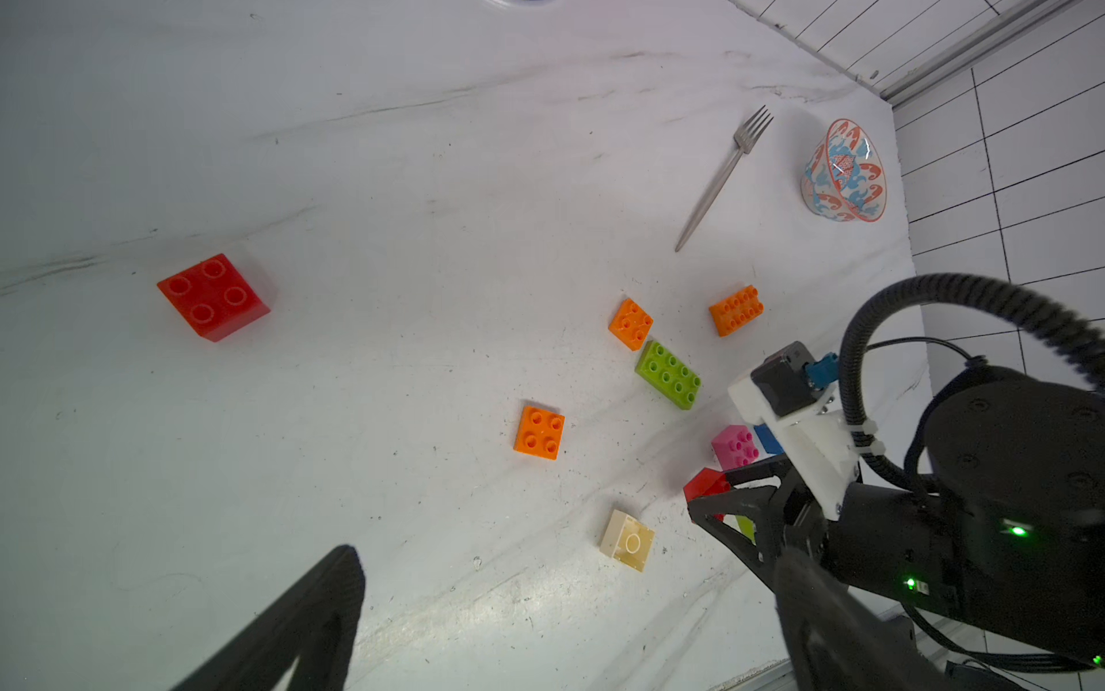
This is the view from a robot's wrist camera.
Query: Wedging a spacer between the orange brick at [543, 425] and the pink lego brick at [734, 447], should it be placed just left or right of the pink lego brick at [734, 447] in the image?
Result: Left
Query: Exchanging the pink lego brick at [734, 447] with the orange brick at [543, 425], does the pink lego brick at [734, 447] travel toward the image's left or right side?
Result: Left
